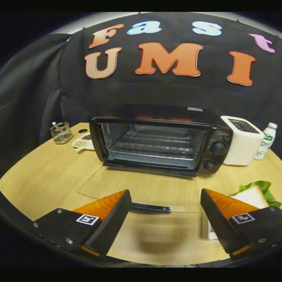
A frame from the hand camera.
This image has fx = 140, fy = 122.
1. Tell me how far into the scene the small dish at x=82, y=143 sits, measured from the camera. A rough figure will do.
Approximately 63 centimeters
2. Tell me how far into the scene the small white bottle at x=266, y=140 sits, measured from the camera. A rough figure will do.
Approximately 35 centimeters
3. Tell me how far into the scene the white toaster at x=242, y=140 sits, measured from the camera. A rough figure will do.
Approximately 33 centimeters
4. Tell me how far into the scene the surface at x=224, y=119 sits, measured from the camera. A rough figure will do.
Approximately 45 centimeters
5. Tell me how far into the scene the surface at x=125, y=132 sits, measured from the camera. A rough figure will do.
Approximately 54 centimeters
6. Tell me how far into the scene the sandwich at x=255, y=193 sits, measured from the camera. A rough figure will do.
Approximately 16 centimeters
